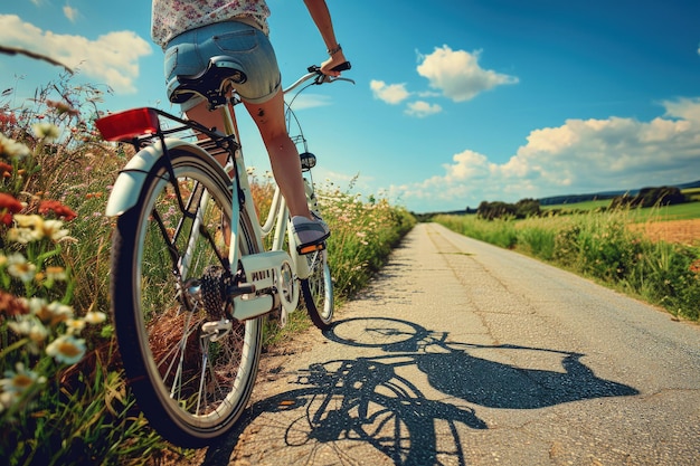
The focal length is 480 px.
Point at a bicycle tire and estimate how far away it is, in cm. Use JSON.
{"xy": [162, 321], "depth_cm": 119.6}
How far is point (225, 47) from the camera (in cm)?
120.2
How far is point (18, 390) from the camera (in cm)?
58.2
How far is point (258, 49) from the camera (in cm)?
124.0
